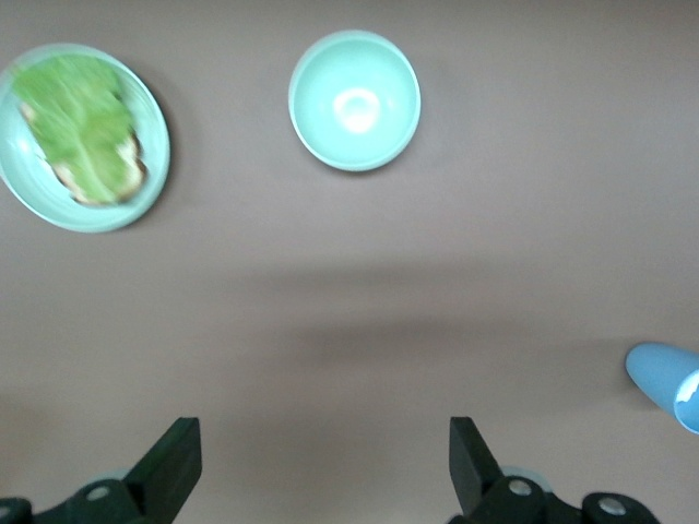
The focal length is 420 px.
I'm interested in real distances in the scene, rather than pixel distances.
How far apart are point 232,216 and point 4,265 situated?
29.2 centimetres

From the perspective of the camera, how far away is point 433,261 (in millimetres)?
511

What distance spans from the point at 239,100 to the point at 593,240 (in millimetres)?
447

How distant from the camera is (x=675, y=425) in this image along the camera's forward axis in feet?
1.793

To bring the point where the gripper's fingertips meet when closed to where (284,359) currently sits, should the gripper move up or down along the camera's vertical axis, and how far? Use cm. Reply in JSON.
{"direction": "down", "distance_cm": 5.5}

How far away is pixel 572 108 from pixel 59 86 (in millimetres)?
566

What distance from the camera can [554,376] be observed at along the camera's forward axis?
1.757 feet

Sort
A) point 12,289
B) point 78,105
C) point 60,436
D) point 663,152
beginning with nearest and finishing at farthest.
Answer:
point 78,105, point 663,152, point 12,289, point 60,436

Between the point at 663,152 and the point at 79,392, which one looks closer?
the point at 663,152

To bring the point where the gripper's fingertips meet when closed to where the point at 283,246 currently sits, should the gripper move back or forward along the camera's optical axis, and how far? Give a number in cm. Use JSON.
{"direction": "forward", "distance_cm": 34.5}

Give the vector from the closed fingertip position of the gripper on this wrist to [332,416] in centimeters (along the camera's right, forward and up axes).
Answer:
(-1.6, 38.5, -13.2)

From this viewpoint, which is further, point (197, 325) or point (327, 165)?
point (197, 325)

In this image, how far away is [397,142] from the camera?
0.451m

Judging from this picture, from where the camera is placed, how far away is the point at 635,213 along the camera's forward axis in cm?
49.8

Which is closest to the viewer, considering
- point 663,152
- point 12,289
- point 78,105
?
point 78,105

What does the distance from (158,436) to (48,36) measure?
0.497 m

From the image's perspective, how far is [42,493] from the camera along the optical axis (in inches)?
22.65

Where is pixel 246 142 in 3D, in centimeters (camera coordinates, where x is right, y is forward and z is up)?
(-12.3, 48.8, 14.4)

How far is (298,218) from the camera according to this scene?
0.504 meters

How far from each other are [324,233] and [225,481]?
36.5 cm

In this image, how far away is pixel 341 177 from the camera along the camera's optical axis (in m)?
0.495

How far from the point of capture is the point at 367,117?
475mm

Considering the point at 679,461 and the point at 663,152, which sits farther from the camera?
the point at 679,461

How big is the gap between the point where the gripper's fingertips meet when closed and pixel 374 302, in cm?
35.9

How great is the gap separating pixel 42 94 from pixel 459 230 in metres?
0.485

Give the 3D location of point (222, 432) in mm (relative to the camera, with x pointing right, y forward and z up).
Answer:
(-172, 555, -219)

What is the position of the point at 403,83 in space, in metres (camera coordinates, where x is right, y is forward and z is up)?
(0.053, 0.438, 0.191)
